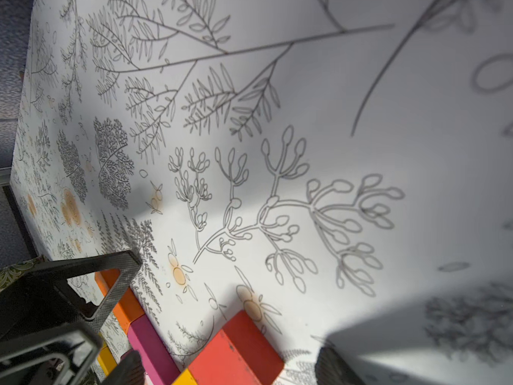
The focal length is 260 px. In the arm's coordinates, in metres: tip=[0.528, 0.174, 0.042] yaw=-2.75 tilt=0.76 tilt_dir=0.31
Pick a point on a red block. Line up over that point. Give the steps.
Red block: pixel (238, 364)
Going straight down, the gripper lands at: (268, 325)
Gap right in the picture ≈ -0.006 m
Gap up in the picture ≈ -0.014 m
Picture right, in the arm's axes = (cos(yaw), sin(yaw)) = (cos(-2.75), sin(-2.75)) = (-0.924, -0.382)
Picture up, in the arm's axes = (-sin(yaw), cos(yaw)) = (0.382, -0.924)
Move = gap right · picture right + gap up · picture up = -0.006 · (-0.924, -0.382) + (-0.014) · (0.382, -0.924) = (0.000, 0.015) m
Target = tip + move = (0.528, 0.174) + (0.000, 0.015) = (0.528, 0.189) m
Distance to move = √(0.000² + 0.015²) = 0.015 m
Lined up already (within 0.02 m)? 0.015 < 0.02, so yes
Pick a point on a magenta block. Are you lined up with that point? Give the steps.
Magenta block: pixel (160, 365)
Going straight down, the gripper lands at: (268, 325)
Gap right in the picture ≈ -0.087 m
Gap up in the picture ≈ -0.091 m
Picture right, in the arm's axes = (cos(yaw), sin(yaw)) = (cos(-2.75), sin(-2.75)) = (-0.924, -0.382)
Picture up, in the arm's axes = (-sin(yaw), cos(yaw)) = (0.382, -0.924)
Move = gap right · picture right + gap up · picture up = -0.087 · (-0.924, -0.382) + (-0.091) · (0.382, -0.924) = (0.046, 0.117) m
Target = tip + move = (0.528, 0.174) + (0.046, 0.117) = (0.574, 0.291) m
Distance to move = √(0.046² + 0.117²) = 0.126 m
Lined up (within 0.02 m)? 0.126 ≥ 0.02, so no
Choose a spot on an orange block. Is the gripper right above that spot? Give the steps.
Orange block: pixel (127, 310)
Going straight down, the gripper lands at: (268, 325)
Gap right in the picture ≈ -0.129 m
Gap up in the picture ≈ -0.064 m, after correcting for the viewing angle (in raw pixels, the point is above the landing spot)
Picture right, in the arm's axes = (cos(yaw), sin(yaw)) = (cos(-2.75), sin(-2.75)) = (-0.924, -0.382)
Picture up, in the arm's axes = (-sin(yaw), cos(yaw)) = (0.382, -0.924)
Move = gap right · picture right + gap up · picture up = -0.129 · (-0.924, -0.382) + (-0.064) · (0.382, -0.924) = (0.095, 0.108) m
Target = tip + move = (0.528, 0.174) + (0.095, 0.108) = (0.623, 0.282) m
Distance to move = √(0.095² + 0.108²) = 0.144 m
Lined up (within 0.02 m)? 0.144 ≥ 0.02, so no
